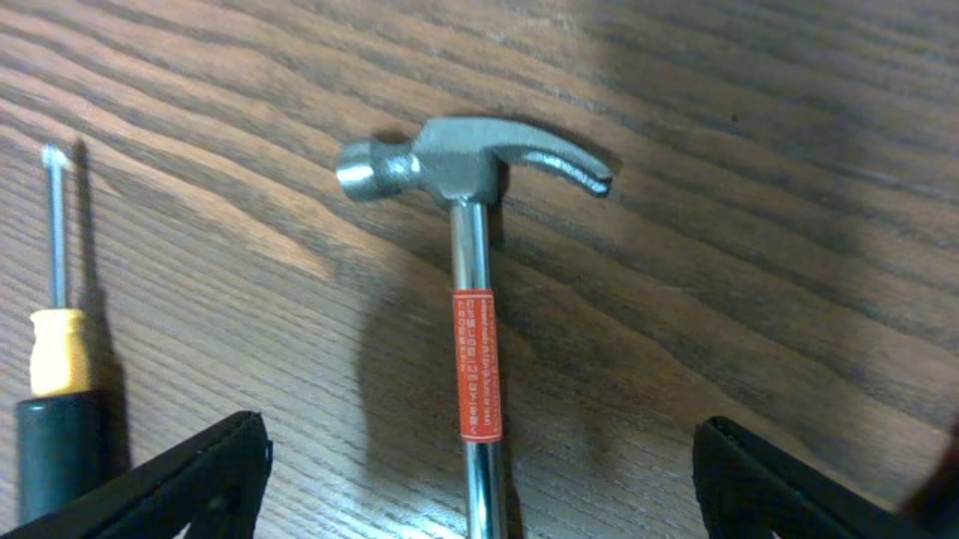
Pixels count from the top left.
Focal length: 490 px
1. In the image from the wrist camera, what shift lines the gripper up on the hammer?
left 0.9 cm, then up 4.4 cm
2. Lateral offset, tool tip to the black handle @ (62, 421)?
left 11.0 cm
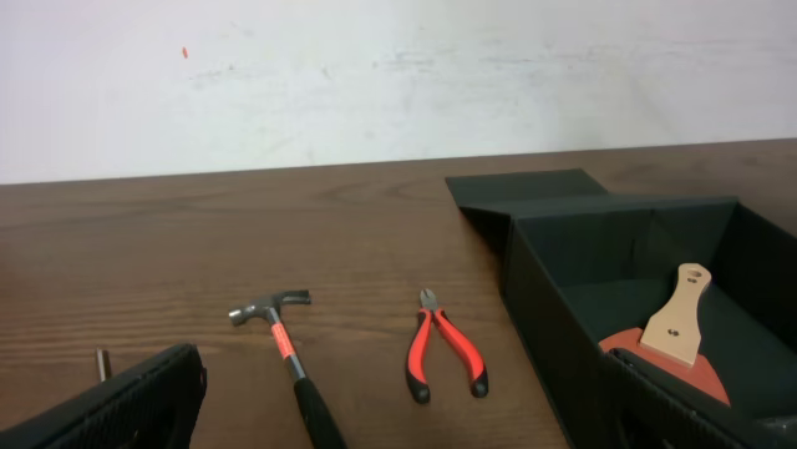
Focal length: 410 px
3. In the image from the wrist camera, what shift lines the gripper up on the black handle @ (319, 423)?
left 5.1 cm, then down 15.0 cm
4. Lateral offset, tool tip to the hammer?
left 11.7 cm
